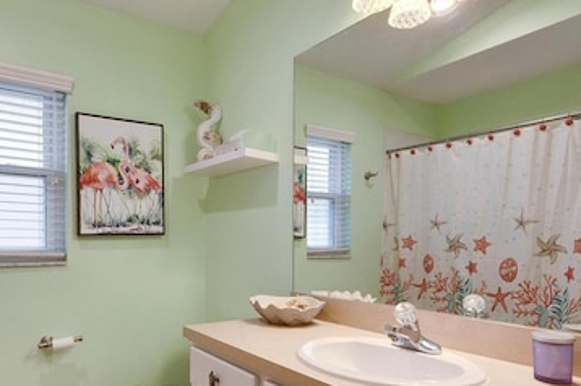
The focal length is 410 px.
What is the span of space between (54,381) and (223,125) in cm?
171

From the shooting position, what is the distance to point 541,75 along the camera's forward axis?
1.32 meters

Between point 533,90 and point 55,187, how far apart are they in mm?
2041

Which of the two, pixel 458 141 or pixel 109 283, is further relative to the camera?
pixel 109 283

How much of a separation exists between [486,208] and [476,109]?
1.04ft

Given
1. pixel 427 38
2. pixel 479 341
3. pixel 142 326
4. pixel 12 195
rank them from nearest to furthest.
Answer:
pixel 479 341, pixel 427 38, pixel 12 195, pixel 142 326

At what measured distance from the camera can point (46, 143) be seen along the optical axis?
2023 millimetres

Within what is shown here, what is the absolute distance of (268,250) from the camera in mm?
2077

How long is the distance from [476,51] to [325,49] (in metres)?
0.65

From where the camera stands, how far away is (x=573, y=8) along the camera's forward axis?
128 centimetres

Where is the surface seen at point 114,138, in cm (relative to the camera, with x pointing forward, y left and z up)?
(220, 99, 30)

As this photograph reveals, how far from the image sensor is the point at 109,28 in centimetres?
229

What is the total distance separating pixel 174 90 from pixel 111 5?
0.56m

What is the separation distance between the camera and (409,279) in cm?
158

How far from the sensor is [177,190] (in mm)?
2462

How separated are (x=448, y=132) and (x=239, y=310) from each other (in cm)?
135

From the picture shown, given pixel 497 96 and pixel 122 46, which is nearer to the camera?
pixel 497 96

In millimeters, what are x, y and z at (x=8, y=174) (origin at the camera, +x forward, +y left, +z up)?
(1889, 1423, 96)

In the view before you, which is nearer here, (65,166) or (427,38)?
(427,38)

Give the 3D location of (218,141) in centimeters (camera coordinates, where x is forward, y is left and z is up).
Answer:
(241, 44, 29)

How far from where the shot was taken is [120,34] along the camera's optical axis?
2.33 metres

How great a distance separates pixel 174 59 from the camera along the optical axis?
255 cm

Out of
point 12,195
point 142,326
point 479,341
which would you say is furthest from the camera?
point 142,326
